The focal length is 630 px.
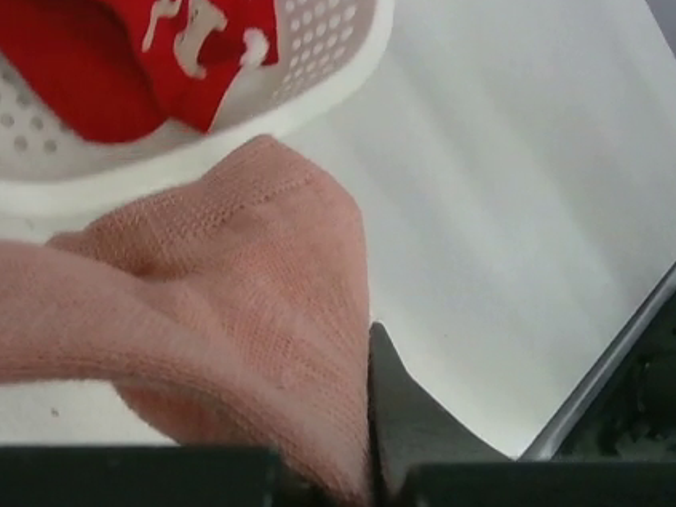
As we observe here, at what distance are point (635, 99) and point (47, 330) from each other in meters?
0.543

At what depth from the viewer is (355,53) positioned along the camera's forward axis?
11.22 inches

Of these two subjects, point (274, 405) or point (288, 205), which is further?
point (288, 205)

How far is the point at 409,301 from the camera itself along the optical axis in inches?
14.99

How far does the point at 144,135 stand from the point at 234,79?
5.5 cm

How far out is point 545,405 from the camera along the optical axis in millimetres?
421

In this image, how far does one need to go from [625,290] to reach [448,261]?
6.77 inches

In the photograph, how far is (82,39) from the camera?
0.273m

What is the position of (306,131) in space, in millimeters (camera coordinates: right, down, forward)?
(-18, -70, 364)

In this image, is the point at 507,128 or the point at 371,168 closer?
the point at 371,168

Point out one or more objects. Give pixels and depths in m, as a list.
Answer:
- pale pink sock [229,290]: 0.086 m

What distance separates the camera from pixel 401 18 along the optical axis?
40.9 cm

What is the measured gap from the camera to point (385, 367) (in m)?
0.114

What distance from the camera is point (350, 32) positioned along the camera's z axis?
30.3 cm

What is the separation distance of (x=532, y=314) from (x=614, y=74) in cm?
22.5

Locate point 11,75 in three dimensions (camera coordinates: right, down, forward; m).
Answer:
(-0.150, -0.081, 0.292)

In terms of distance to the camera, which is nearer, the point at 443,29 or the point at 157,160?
the point at 157,160

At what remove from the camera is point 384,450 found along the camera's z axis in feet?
0.257
